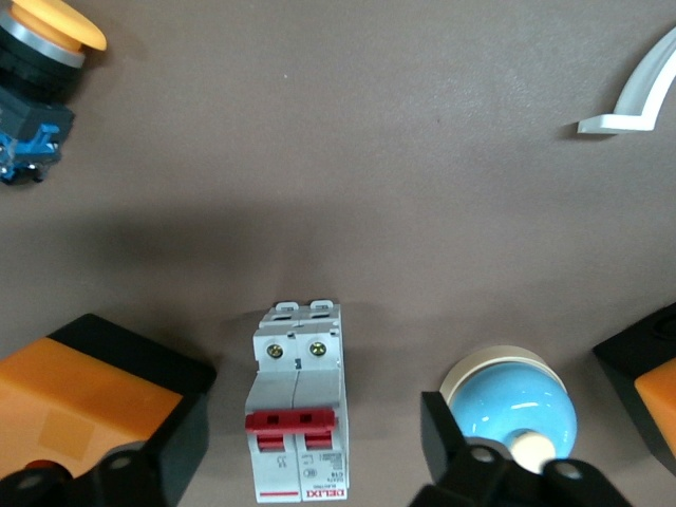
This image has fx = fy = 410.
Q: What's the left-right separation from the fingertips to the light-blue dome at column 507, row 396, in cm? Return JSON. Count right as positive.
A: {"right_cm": 8.6}
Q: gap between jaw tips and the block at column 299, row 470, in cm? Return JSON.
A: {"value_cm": 2.4}
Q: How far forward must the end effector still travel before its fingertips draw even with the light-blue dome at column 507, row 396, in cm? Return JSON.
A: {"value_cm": 1.7}
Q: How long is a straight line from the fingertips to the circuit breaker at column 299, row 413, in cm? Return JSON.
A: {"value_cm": 2.1}
